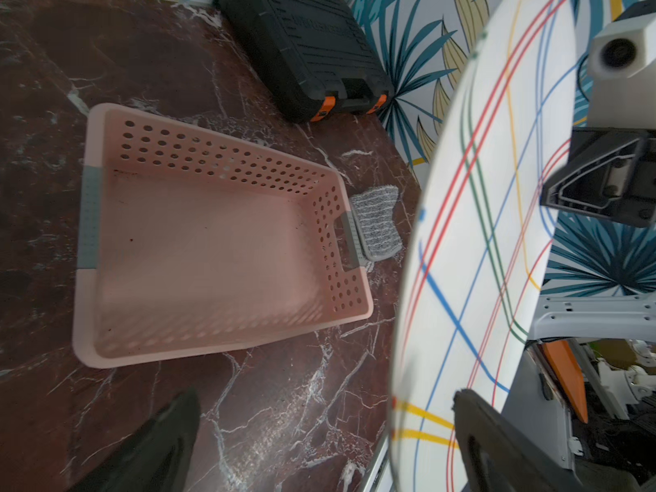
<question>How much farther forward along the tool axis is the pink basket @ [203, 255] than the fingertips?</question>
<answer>Looks like 0.23 metres.</answer>
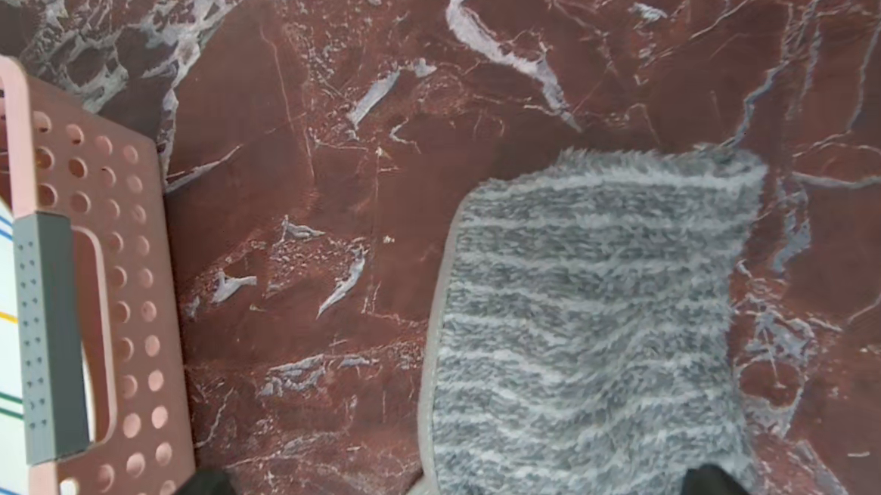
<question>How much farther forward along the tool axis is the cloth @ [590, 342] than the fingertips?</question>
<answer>Looks like 0.07 metres.</answer>
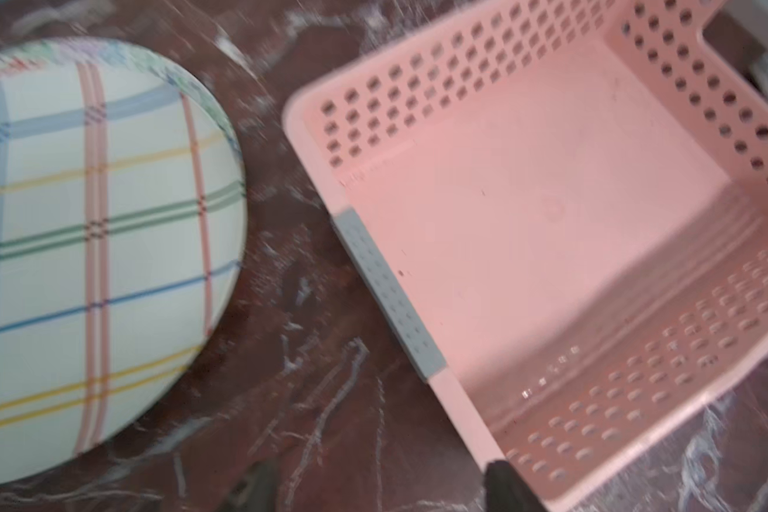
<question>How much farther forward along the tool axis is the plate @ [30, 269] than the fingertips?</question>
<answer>Looks like 0.15 metres.</answer>
